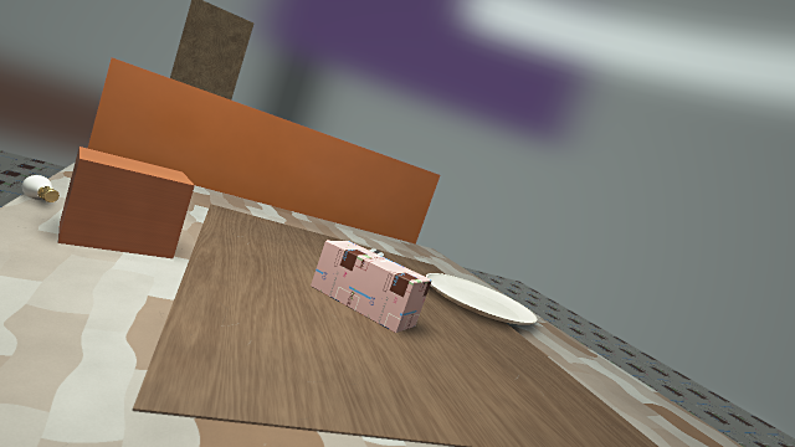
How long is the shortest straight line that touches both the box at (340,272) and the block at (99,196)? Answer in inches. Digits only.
4.7
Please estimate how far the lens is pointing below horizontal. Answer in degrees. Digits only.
7
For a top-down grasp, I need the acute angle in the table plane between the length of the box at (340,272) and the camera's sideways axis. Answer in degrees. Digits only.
29
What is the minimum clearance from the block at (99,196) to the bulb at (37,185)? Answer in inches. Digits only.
1.4
